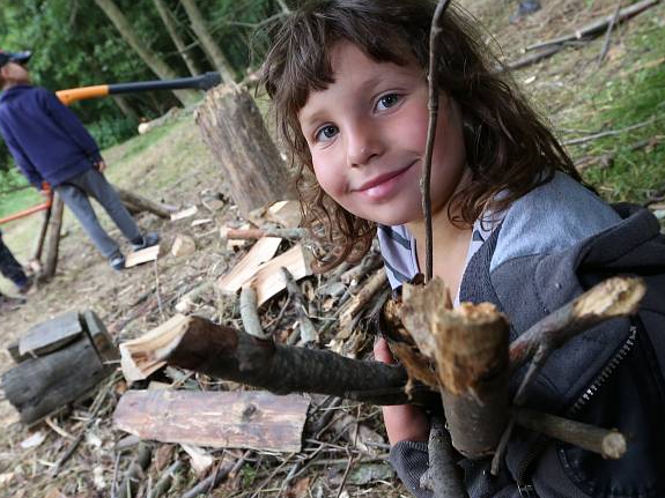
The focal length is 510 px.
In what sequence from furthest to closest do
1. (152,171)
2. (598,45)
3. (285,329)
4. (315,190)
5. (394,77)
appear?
1. (152,171)
2. (598,45)
3. (285,329)
4. (315,190)
5. (394,77)

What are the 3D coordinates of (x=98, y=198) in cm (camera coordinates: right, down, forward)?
(-240, -52, 501)

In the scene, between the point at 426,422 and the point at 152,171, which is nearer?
the point at 426,422

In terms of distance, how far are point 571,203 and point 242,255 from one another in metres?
2.74

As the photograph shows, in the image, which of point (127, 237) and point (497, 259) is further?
point (127, 237)

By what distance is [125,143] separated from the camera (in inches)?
599

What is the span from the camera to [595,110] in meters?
3.54

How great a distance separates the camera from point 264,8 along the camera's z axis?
13.3 m

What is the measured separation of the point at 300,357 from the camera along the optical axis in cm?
62

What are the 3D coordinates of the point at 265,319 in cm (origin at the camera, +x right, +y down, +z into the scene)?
(-38, 40, 286)

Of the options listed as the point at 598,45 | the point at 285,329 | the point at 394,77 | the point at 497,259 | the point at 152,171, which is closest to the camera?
the point at 497,259

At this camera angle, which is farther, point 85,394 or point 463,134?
point 85,394

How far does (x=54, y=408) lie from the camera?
2900 millimetres

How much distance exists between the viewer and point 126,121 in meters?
19.2

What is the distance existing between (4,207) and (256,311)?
13315 millimetres

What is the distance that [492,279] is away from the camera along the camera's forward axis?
3.35ft

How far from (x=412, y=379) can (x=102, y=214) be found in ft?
25.5

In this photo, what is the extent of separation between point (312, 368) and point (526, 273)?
0.51 meters

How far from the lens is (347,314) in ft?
7.58

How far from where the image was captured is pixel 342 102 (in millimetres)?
1249

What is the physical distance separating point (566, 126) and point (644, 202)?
1.21m

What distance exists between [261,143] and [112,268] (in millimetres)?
2509

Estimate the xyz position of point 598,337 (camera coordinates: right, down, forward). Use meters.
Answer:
(0.40, 0.13, 0.82)
